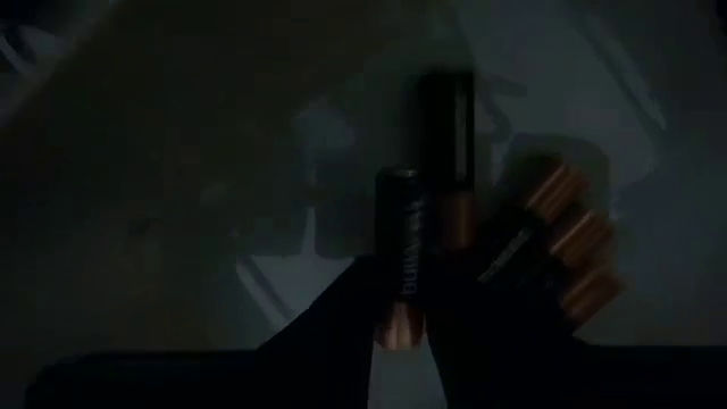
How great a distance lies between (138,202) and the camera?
11.8 centimetres

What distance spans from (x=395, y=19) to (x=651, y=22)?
0.067m

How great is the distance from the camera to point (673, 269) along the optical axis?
113 millimetres

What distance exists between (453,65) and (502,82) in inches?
0.57

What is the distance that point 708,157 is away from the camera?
10.4 cm

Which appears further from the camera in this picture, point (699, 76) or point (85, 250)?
point (85, 250)

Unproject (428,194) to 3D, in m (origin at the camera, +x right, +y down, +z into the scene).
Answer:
(0.016, -0.003, 0.094)

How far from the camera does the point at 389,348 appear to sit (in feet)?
0.325

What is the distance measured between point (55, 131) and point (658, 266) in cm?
19.4

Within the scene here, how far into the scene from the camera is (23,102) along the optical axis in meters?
0.114

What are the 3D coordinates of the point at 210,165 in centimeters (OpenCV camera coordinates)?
(-4.8, -1.3, 11.4)

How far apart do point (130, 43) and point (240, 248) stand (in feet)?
0.226

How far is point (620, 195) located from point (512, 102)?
0.043m

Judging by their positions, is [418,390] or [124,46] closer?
[124,46]

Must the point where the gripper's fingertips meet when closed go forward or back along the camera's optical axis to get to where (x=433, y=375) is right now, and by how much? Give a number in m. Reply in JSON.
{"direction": "forward", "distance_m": 0.019}

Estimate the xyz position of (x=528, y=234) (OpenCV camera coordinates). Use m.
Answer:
(0.045, 0.007, 0.103)

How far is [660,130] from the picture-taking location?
0.338ft

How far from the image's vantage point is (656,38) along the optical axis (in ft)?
0.319

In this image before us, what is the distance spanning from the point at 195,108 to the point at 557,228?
11.1 centimetres

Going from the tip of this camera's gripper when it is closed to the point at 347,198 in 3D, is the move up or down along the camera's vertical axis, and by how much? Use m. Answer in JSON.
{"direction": "up", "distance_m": 0.022}

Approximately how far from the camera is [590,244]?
10.2 cm

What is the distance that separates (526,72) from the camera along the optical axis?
0.102 meters

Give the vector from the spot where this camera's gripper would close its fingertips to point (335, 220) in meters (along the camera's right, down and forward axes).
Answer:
(-0.020, -0.015, 0.007)

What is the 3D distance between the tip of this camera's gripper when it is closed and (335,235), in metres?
0.024
